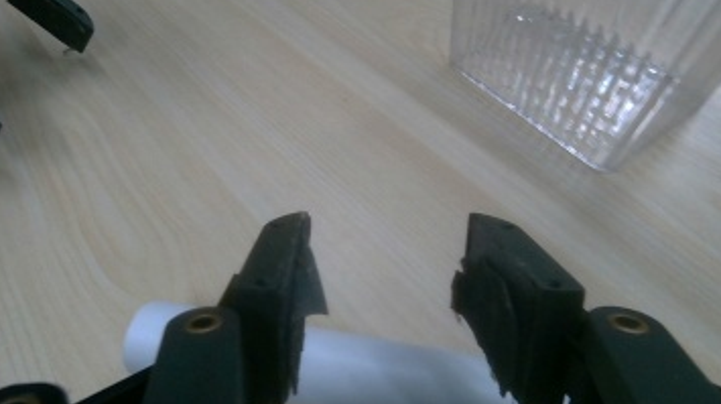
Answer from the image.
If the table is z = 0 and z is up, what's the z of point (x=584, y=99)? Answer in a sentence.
It's 1.2 in up.

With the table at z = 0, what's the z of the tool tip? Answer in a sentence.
I'd estimate 2.2 in.

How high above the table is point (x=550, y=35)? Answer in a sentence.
Its height is 1.8 in.

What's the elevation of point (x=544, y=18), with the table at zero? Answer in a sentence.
It's 2.0 in up.

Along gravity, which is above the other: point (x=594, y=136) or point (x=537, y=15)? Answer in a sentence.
It's point (x=537, y=15).

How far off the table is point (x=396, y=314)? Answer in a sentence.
It's 0.0 in up.

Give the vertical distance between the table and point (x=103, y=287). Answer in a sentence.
It's 0.0 in up.

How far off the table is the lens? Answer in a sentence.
It's 6.1 in up.

